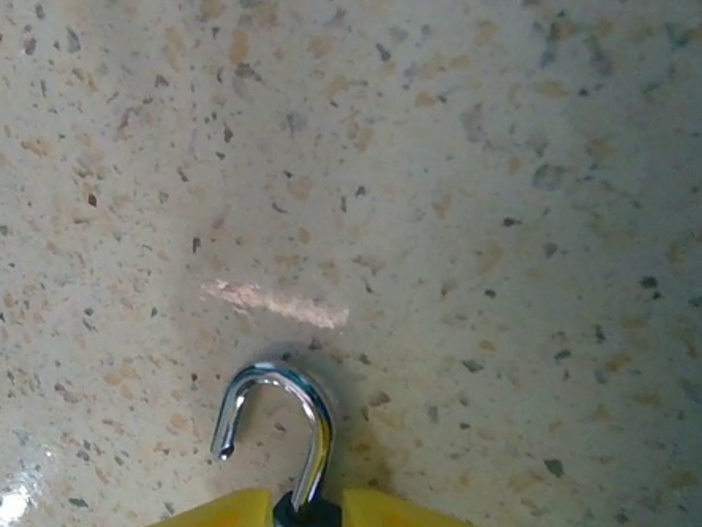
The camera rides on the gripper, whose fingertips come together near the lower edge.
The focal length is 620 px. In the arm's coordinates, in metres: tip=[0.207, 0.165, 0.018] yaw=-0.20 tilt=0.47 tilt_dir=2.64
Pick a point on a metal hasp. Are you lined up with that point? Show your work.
Metal hasp: pixel (261, 374)
Going straight down, the gripper lands at: (324, 495)
Offset right in the image ≈ -0.012 m
Offset up in the image ≈ 0.018 m
Image right, in the arm's axes = (cos(yaw), sin(yaw)) = (cos(-0.20), sin(-0.20)) = (0.980, -0.199)
Image up, in the arm's axes = (-sin(yaw), cos(yaw)) = (0.199, 0.980)
Move = offset right × image right + offset up × image up = -0.012 × (0.980, -0.199) + 0.018 × (0.199, 0.980) = (-0.008, 0.020) m
Goal = tip + move = (0.207, 0.165) + (-0.008, 0.020) = (0.199, 0.185) m
Length of the move = √((-0.008)² + 0.020²) = 0.022 m
Lined up (within 0.02 m)? 0.022 ≥ 0.02, so no
